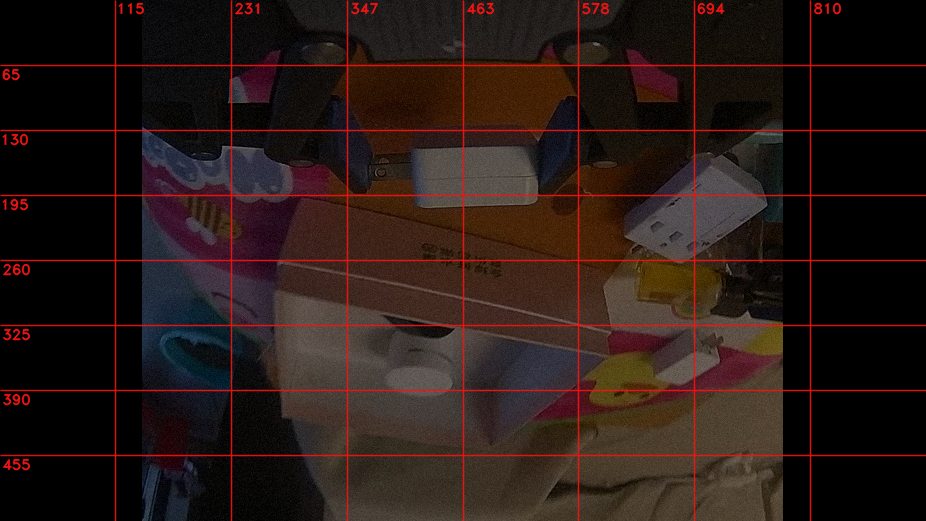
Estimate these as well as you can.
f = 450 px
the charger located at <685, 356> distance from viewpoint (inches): 13.8
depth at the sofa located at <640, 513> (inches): 40.0
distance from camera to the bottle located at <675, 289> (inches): 10.3
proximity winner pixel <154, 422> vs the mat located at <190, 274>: mat located at <190, 274>
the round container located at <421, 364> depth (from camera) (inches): 13.1
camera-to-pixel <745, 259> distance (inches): 10.1
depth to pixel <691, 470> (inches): 38.1
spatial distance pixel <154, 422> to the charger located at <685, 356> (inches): 110.0
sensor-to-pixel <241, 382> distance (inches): 41.9
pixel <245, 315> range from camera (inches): 14.2
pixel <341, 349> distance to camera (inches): 15.3
